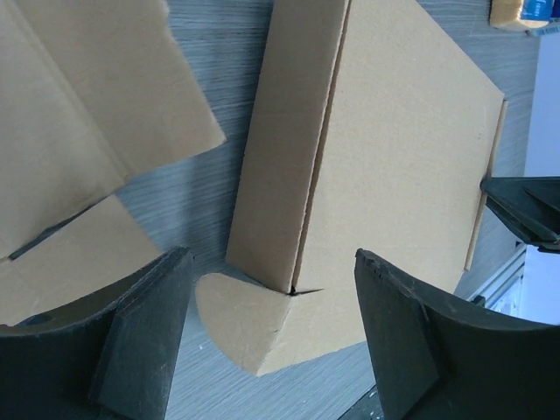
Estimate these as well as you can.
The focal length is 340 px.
Which is nearer to us in this shot, point (470,369) or point (320,94)?

point (470,369)

What's the depth of point (198,335) in this frame, in centimeters? Number only.

23.6

Looking at this photo, is point (485,351) or point (193,318) farther from where the picture was taken?

point (193,318)

How far away does point (146,202) sit from the point where this was shot, in centimeters? Number only.

19.8

Estimate the real-world distance between point (485,351) and point (499,254). Give it in centimeters. Number only.

64.5

Depth reading at point (499,254), in centimeters? Number only.

59.6

